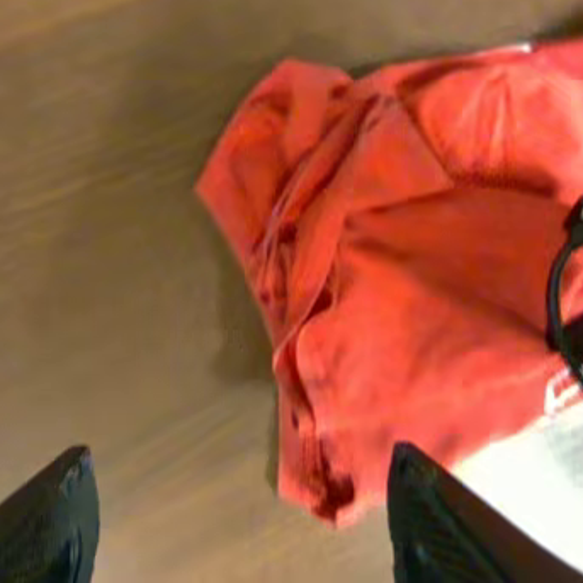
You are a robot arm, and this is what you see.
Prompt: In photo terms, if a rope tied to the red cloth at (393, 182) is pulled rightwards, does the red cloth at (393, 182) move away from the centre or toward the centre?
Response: Away from the centre.

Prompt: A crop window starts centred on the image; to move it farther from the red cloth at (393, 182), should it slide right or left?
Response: Left.

